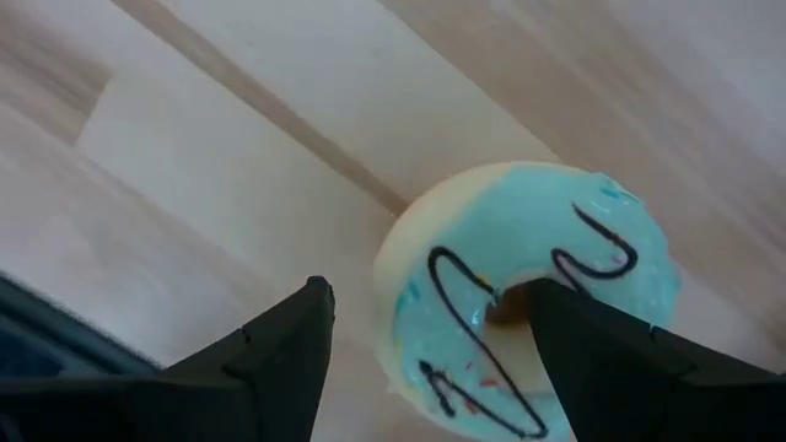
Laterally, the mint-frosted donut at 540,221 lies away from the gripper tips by 0.9 inches right.
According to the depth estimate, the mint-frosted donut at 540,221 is 3.7 inches from the camera.
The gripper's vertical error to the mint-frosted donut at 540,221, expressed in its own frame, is 0.9 inches up.
